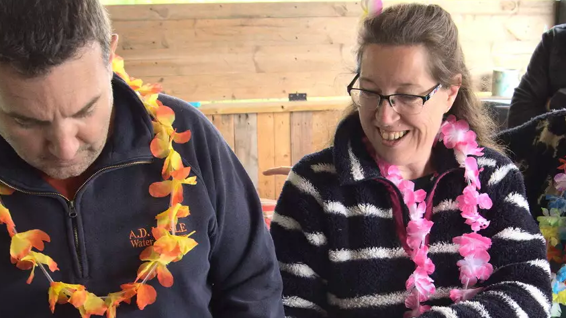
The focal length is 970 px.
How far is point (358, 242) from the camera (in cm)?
161.9
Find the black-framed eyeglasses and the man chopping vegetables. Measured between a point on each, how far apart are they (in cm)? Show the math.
Black-framed eyeglasses: pixel (393, 99), depth ≈ 159.2 cm
Man chopping vegetables: pixel (83, 267), depth ≈ 145.2 cm
Gap across the image ≈ 55.0 cm
Depth gap = 159.2 - 145.2 = 14.0 cm
Distance = √(gap across the image² + depth gap²) = √(55.0² + 14.0²) = 56.8 cm
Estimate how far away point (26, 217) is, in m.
1.432
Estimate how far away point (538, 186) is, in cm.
214.5
